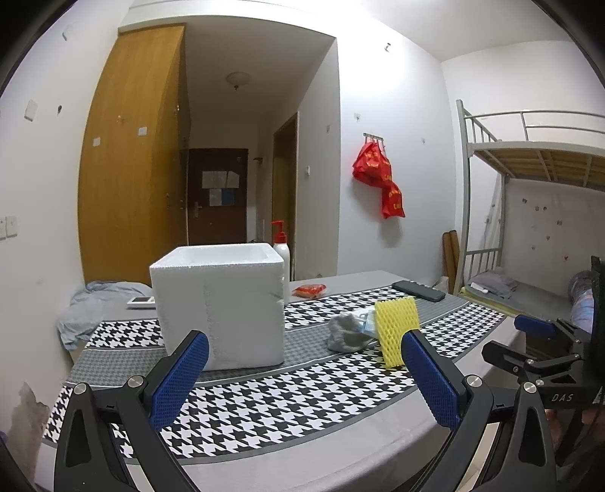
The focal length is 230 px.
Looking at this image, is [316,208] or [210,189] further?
[210,189]

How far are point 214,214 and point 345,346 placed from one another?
381.3 cm

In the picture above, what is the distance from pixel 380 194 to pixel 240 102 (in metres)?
2.545

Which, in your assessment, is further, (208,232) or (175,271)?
(208,232)

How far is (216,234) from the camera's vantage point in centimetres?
377.3

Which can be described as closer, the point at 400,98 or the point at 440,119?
the point at 400,98

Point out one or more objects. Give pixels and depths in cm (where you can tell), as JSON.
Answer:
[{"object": "yellow foam net sleeve", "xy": [397, 329]}, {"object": "blue cloth", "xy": [95, 303]}, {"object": "pale blue face mask", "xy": [365, 322], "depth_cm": 36.8}, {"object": "black phone", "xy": [418, 290], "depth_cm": 61.8}, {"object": "grey cloth", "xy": [346, 333], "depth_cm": 35.9}, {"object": "houndstooth tablecloth", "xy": [265, 401], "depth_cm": 25.0}]

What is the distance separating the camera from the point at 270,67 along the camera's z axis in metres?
1.812

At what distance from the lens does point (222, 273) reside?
0.893 ft

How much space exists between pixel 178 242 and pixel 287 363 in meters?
2.687

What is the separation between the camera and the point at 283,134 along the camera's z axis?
2.574 metres

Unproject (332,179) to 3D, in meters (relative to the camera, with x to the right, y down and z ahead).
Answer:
(0.209, -0.623, 1.657)

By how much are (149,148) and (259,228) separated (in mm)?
2645

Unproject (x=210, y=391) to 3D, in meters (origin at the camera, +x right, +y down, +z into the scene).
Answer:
(-0.123, 0.169, 0.256)

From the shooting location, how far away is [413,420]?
206 mm

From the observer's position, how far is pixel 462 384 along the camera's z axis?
62 millimetres

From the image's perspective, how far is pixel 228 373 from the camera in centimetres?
29.9

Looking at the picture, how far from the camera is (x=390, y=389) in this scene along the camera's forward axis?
26.8 centimetres
